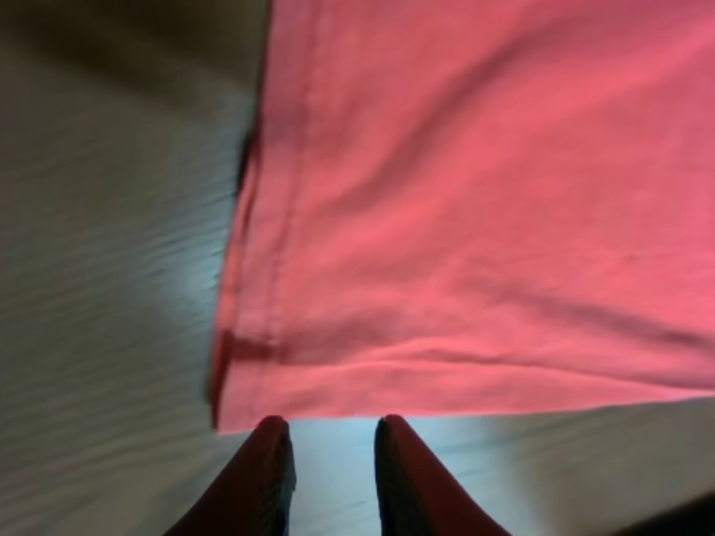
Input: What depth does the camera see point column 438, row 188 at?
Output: ~0.180 meters.
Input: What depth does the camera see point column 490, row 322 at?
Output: ~0.214 meters.
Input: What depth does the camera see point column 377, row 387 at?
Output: ~0.213 meters.
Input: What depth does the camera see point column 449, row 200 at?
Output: ~0.183 meters.
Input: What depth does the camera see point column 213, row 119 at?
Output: ~0.149 meters.
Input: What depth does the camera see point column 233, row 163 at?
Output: ~0.156 meters.
